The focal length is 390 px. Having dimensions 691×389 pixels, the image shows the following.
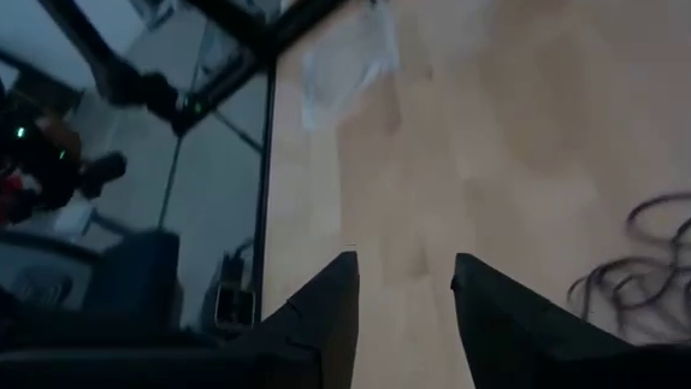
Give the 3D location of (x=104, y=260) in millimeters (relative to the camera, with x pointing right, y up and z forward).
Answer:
(-816, -224, 1344)

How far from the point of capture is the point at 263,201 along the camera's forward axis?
0.501 m

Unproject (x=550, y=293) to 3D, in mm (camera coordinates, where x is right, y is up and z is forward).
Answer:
(129, -62, 237)

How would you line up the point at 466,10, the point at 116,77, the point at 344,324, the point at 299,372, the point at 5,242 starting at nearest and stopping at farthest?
the point at 299,372, the point at 344,324, the point at 466,10, the point at 116,77, the point at 5,242

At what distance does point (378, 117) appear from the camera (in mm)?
417

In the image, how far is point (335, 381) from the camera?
0.235 feet

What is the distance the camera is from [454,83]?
365 millimetres

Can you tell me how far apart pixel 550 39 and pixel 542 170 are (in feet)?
0.396

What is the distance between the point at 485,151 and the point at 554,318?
0.267 m

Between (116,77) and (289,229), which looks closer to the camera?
(289,229)

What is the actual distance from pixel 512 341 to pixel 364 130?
1.218ft

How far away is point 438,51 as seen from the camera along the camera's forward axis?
1.305 ft

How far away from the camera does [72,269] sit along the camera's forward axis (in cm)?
130.3

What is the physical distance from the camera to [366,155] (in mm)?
406

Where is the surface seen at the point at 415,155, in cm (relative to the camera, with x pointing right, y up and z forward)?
(6.5, 3.6, 36.0)

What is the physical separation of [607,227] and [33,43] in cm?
545.7

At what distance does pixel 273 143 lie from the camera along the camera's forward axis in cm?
53.9

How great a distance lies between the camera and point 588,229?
9.38 inches

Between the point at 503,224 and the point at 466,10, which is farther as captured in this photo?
the point at 466,10

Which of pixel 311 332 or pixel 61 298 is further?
pixel 61 298

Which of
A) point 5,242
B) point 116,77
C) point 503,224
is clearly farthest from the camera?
point 5,242

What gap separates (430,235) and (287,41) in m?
0.451

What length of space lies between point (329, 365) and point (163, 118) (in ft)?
2.560
